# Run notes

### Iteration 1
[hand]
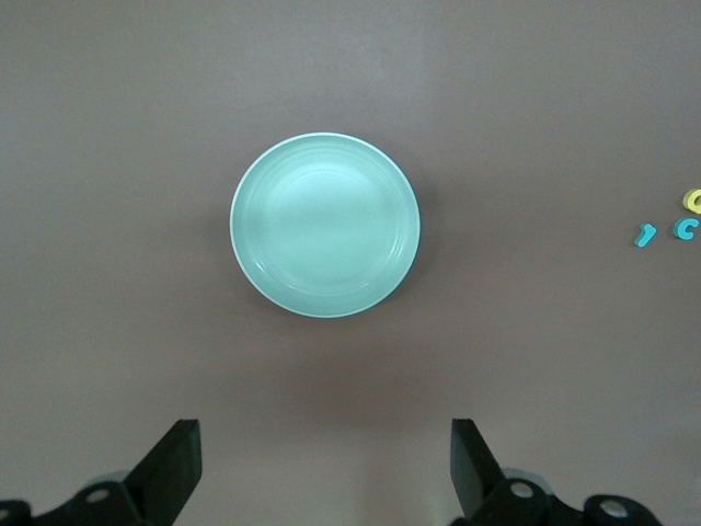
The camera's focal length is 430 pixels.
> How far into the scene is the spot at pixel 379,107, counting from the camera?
432 mm
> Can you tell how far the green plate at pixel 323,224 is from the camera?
464 mm
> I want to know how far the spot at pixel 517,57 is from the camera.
422 mm
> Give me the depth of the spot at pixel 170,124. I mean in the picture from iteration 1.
429 mm
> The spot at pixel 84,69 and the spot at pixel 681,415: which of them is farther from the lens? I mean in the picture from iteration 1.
The spot at pixel 681,415

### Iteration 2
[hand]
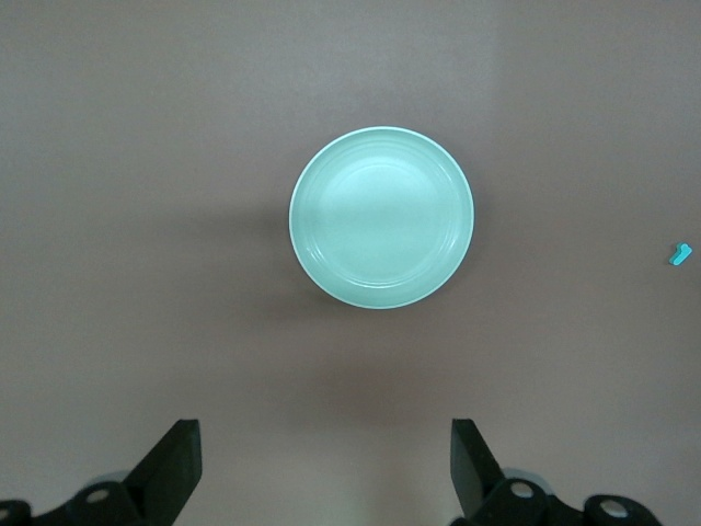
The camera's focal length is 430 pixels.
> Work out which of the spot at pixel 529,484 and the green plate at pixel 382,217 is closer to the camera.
The spot at pixel 529,484
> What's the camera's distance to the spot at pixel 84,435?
547 mm
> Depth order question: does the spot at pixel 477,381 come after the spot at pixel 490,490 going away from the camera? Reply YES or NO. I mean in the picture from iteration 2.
YES
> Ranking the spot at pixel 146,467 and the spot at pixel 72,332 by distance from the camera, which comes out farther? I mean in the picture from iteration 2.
The spot at pixel 72,332

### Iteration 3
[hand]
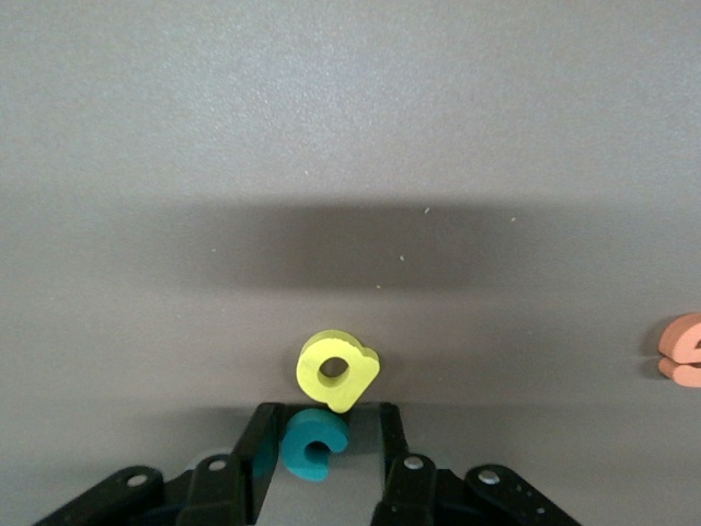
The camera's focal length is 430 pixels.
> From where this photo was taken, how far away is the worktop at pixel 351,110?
131 mm

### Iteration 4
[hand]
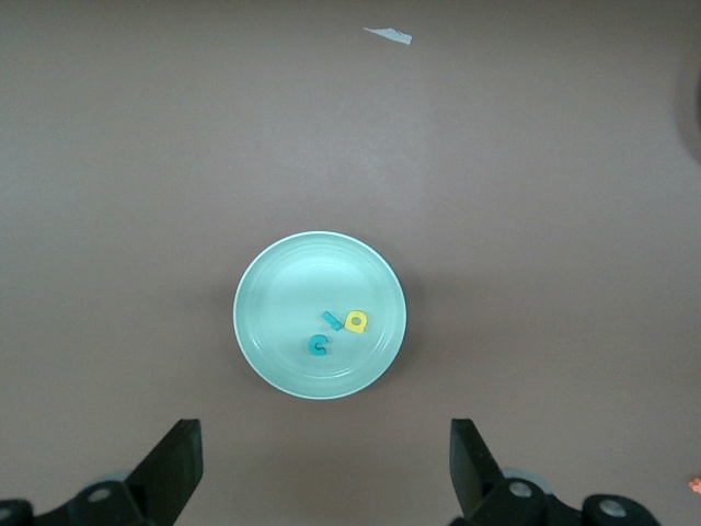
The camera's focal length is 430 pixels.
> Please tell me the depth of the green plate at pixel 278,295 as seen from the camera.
505 mm
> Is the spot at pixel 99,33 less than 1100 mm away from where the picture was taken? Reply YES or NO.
YES
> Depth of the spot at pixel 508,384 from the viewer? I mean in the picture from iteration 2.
548 mm
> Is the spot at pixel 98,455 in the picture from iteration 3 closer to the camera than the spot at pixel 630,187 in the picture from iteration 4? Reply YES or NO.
YES
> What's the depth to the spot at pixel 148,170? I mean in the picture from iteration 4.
488 mm
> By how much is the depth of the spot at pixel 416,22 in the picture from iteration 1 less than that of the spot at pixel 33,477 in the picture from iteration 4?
124 mm
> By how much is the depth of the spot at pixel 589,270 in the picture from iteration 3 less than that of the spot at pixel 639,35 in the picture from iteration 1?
275 mm
